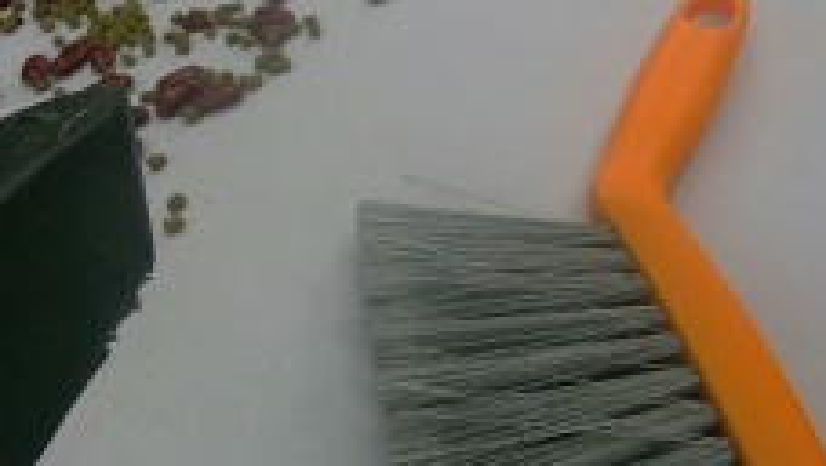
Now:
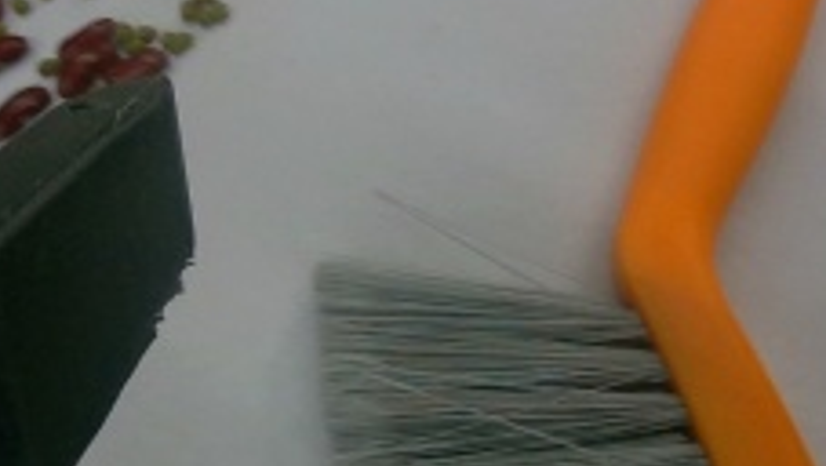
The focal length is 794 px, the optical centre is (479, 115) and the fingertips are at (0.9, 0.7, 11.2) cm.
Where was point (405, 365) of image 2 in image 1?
[428, 259]
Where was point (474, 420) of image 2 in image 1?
[485, 292]
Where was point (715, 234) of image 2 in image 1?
[671, 183]
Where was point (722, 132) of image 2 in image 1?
[670, 119]
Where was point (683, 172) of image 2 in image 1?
[643, 142]
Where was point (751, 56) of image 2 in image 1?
[690, 74]
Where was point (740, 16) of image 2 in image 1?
[680, 51]
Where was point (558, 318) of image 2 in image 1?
[547, 229]
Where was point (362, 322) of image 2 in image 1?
[394, 231]
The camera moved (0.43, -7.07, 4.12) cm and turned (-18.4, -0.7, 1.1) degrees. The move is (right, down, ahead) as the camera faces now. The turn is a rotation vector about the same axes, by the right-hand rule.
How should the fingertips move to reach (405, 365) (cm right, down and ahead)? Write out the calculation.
In image 1: (428, 259)
Lens distortion: small
Corrected for the turn = (428, 259) rotated by (18.4, 0.7, -1.1) degrees = (438, 3)
Shift in y = 3 − 365 = -362 px
Pixels from centre = 3 − 115 = -112 px
Depth = (focal length × move down − pixels from centre × move ahead) ÷ shift = (794 × (-7.07) − (-112) × 4.12) ÷ (-362) = (-5613.58 − (-461.44)) ÷ (-362) = -5152.14 ÷ (-362) = 14.2 cm
Right of the camera = (x − centre x) × depth ÷ focal length = (405 − 479) × 14.2 ÷ 794 = -1.3 cm
Down from the camera = (y − centre y) × depth ÷ focal length = (365 − 115) × 14.2 ÷ 794 = 4.5 cm
From the fingertips = (right, down, depth) − fingertips = (-1.3, 4.5, 14.2) − (0.9, 0.7, 11.2) = (-2.2, 3.8, 3.0) cm
Between the fingers? no
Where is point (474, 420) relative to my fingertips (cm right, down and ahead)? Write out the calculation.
In image 1: (485, 292)
Lens distortion: small
Corrected for the turn = (485, 292) rotated by (18.4, 0.7, -1.1) degrees = (495, 34)
Shift in y = 34 − 420 = -386 px
Pixels from centre = 34 − 115 = -81 px
Depth = (focal length × move down − pixels from centre × move ahead) ÷ shift = (794 × (-7.07) − (-81) × 4.12) ÷ (-386) = (-5613.58 − (-333.72)) ÷ (-386) = -5279.86 ÷ (-386) = 13.7 cm
Right of the camera = (x − centre x) × depth ÷ focal length = (474 − 479) × 13.7 ÷ 794 = -0.1 cm
Down from the camera = (y − centre y) × depth ÷ focal length = (420 − 115) × 13.7 ÷ 794 = 5.3 cm
From the fingertips = (right, down, depth) − fingertips = (-0.1, 5.3, 13.7) − (0.9, 0.7, 11.2) = (-1.0, 4.6, 2.5) cm
Between the fingers? no
